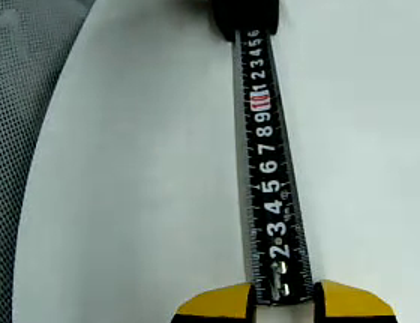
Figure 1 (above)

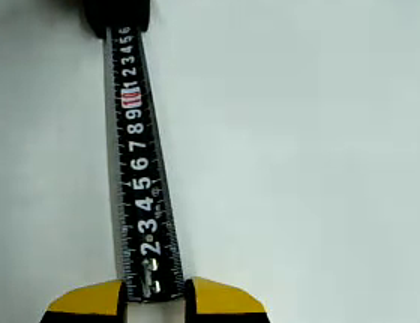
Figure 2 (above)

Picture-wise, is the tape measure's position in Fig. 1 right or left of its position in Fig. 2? right
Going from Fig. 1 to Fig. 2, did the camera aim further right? yes
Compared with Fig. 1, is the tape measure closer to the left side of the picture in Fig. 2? yes
